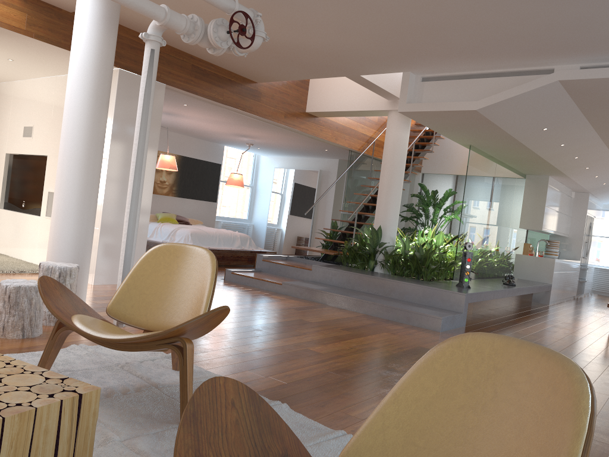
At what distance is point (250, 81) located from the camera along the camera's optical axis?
7.01m

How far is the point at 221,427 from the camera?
4.07 ft

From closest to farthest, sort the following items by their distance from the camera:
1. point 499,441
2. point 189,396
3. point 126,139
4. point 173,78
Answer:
point 499,441 < point 189,396 < point 126,139 < point 173,78

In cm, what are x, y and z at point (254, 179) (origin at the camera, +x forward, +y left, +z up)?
(1285, 122, 120)

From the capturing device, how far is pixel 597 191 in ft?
36.4

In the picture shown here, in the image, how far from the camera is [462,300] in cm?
579

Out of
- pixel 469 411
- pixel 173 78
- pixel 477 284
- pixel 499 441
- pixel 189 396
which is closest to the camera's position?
pixel 499 441

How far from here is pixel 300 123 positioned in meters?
7.95

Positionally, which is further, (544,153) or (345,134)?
(345,134)

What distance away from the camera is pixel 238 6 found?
3831 mm

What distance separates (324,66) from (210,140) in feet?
18.0

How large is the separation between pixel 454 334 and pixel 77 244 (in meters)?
3.62

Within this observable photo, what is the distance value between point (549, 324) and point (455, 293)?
1928 mm

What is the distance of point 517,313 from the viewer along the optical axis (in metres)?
7.50

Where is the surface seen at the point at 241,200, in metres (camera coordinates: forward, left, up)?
(12.61, 1.51, 0.68)

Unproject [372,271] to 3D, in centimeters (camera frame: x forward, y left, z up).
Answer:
(712, -92, -58)

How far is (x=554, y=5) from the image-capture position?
3781 mm

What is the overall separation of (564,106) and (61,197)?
4.99m

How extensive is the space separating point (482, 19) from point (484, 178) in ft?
13.3

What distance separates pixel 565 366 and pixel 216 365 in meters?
2.45

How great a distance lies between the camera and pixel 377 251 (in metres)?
7.08

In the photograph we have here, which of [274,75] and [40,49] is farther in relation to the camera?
[274,75]

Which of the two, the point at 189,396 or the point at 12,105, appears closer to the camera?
the point at 189,396
